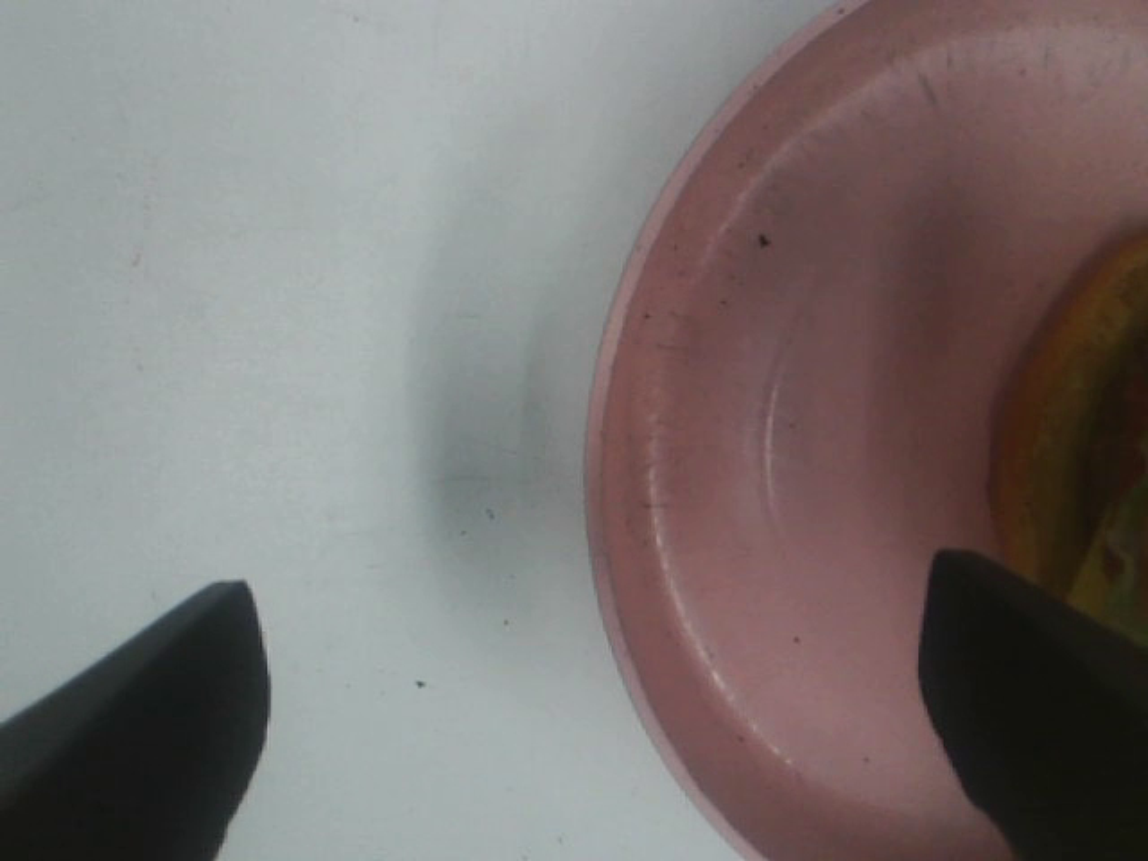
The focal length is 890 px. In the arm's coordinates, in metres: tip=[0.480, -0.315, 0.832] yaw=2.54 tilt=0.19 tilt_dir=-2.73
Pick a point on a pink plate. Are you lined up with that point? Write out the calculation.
Pink plate: at (808, 449)
Where the gripper would land: (530, 468)
Error right in the picture ≈ 0.058 m
Error up in the picture ≈ 0.006 m
Picture right, in the arm's axes = (cos(yaw), sin(yaw)) = (cos(2.54), sin(2.54)) = (-0.824, 0.566)
Picture up, in the arm's axes = (-sin(yaw), cos(yaw)) = (-0.566, -0.824)
Move = error right × picture right + error up × picture up = 0.058 × (-0.824, 0.566) + 0.006 × (-0.566, -0.824) = (-0.051, 0.028) m
Target = tip + move = (0.480, -0.315) + (-0.051, 0.028) = (0.429, -0.287) m
Length of the move = √((-0.051)² + 0.028²) = 0.058 m
Lined up (within 0.02 m)? 0.058 ≥ 0.02, so no
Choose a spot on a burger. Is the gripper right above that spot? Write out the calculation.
Burger: at (1080, 431)
Where the gripper would land: (530, 468)
Error right in the picture ≈ 0.111 m
Error up in the picture ≈ 0.012 m
Picture right, in the arm's axes = (cos(yaw), sin(yaw)) = (cos(2.54), sin(2.54)) = (-0.824, 0.566)
Picture up, in the arm's axes = (-sin(yaw), cos(yaw)) = (-0.566, -0.824)
Move = error right × picture right + error up × picture up = 0.111 × (-0.824, 0.566) + 0.012 × (-0.566, -0.824) = (-0.098, 0.053) m
Target = tip + move = (0.480, -0.315) + (-0.098, 0.053) = (0.382, -0.262) m
Length of the move = √((-0.098)² + 0.053²) = 0.111 m
Lined up (within 0.02 m)? 0.111 ≥ 0.02, so no
